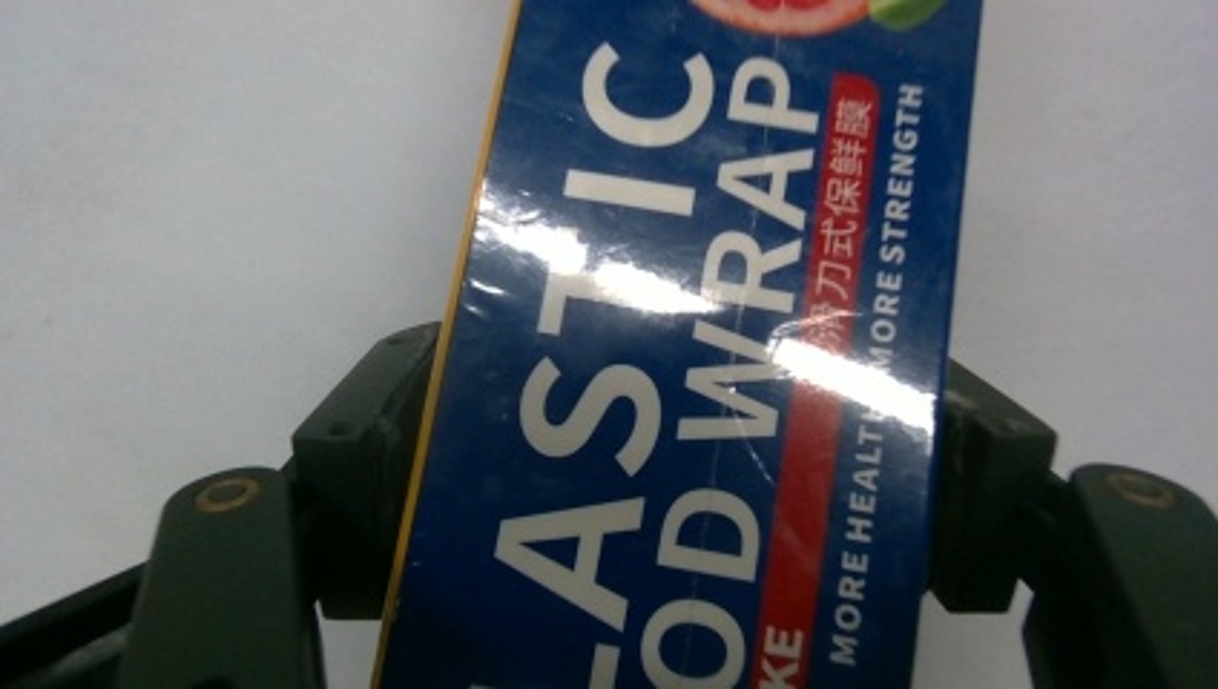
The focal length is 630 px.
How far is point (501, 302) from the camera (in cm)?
5.7
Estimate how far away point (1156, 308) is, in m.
0.116
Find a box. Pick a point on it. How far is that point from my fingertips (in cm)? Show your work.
Where the fingertips would meet: pixel (657, 380), depth: about 11.2 cm
Box: pixel (665, 529), depth: about 5.4 cm
Forward = object depth - fingertip depth = 5.4 - 11.2 = -5.8 cm
Right of the fingertips: about -0.4 cm
Down from the fingertips: about 1.0 cm
Total distance = sqrt(forward^2 + right^2 + down^2) = sqrt((-5.8)^2 + (-0.4)^2 + 1.0^2) = 5.9 cm
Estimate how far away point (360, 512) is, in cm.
6.5
